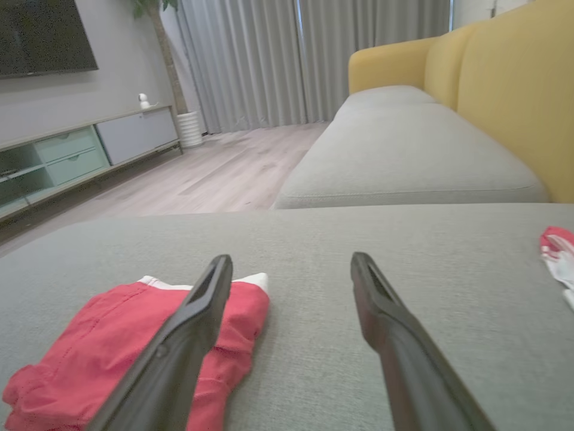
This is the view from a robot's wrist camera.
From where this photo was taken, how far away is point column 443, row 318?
9.0 in

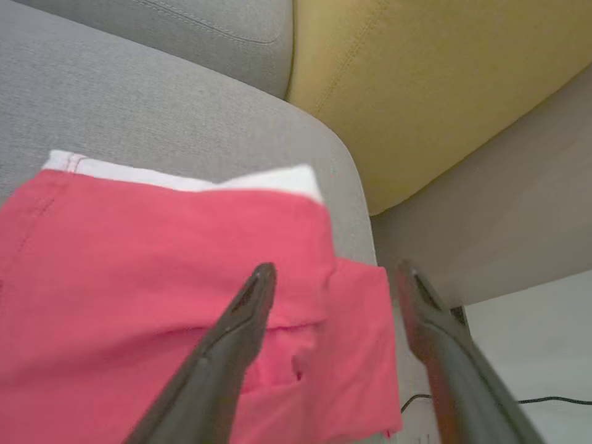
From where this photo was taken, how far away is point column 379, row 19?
13.2 in

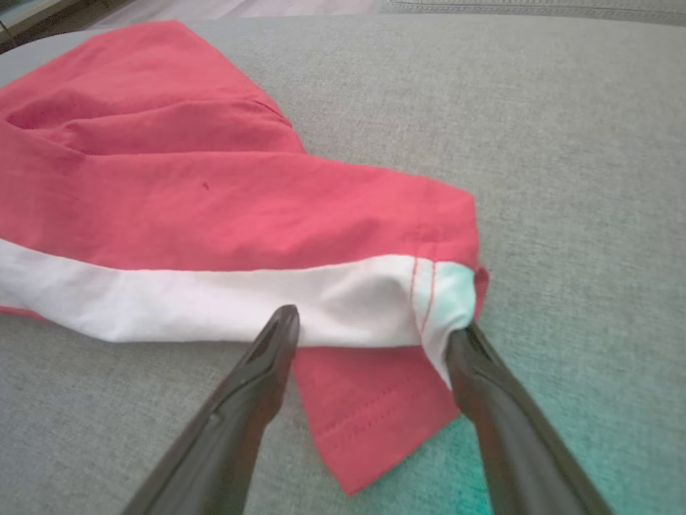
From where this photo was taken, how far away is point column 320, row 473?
3.9 in

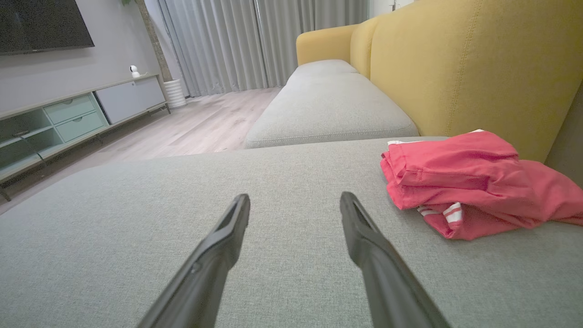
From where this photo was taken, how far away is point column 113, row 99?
82.7 in

